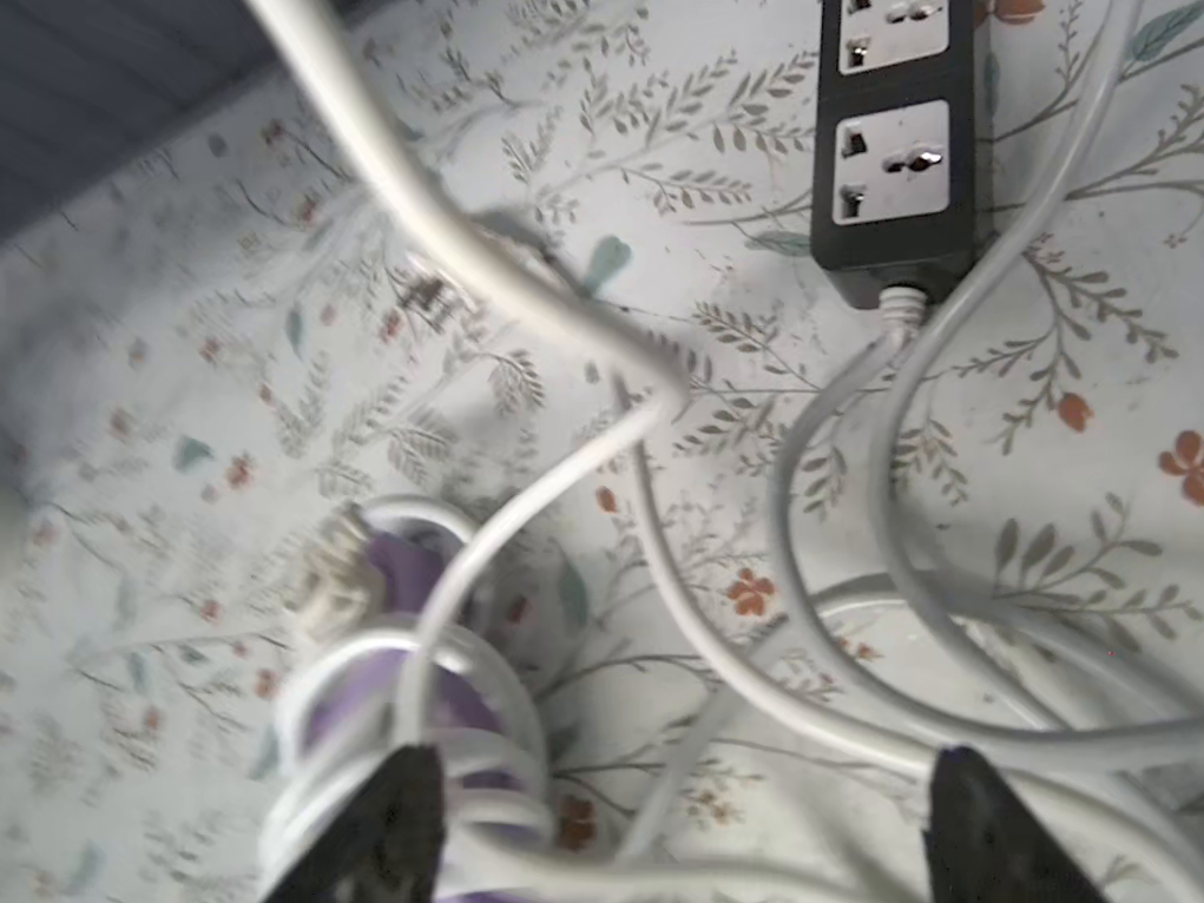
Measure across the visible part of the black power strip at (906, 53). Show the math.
True span ≈ 4.9 cm
Edge pixels: (821, 53), (978, 53)
Span in pixels = 978 − 821 = 157 px
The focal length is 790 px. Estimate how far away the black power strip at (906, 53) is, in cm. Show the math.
Distance = focal length × true span / span in pixels = 790 × 4.9 / 157 = 24.7 cm
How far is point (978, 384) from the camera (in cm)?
23.4
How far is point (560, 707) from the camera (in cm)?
26.9
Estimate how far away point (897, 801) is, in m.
0.213
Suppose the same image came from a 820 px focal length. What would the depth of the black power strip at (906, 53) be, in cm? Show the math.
Distance = focal length × true span / span in pixels = 820 × 4.9 / 157 = 25.6 cm
